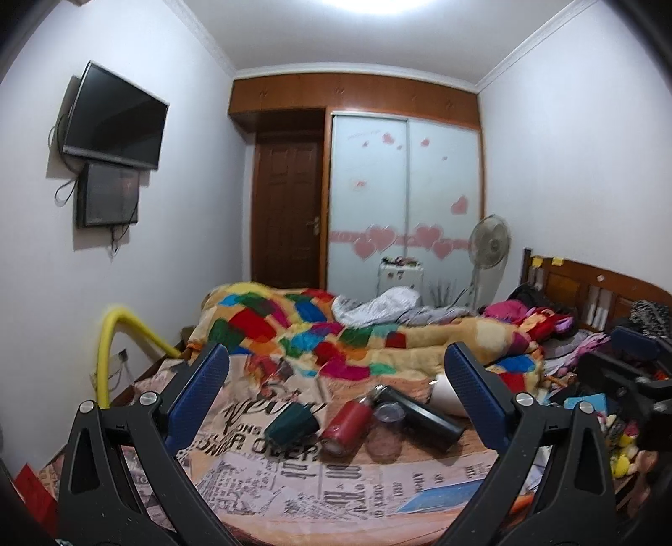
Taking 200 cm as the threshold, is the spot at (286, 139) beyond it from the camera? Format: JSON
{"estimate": true}

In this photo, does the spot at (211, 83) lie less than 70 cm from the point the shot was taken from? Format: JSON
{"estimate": false}

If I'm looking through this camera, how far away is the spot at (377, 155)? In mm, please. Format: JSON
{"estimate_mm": 2176}

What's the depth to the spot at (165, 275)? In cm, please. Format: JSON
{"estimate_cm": 146.2}

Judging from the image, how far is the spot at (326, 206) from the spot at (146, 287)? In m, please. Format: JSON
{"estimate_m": 1.603}

